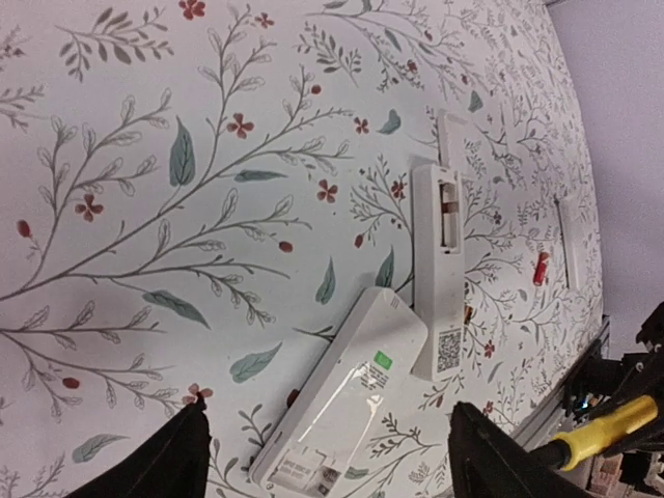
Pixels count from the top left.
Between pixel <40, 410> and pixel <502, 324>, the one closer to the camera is pixel <40, 410>.
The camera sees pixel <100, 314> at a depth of 13.3cm.
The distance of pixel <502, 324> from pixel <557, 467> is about 21.1cm.
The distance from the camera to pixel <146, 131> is 14.8cm.
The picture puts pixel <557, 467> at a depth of 11.0cm.
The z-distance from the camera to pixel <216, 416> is 15.9cm.
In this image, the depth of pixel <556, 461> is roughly 11.0cm.
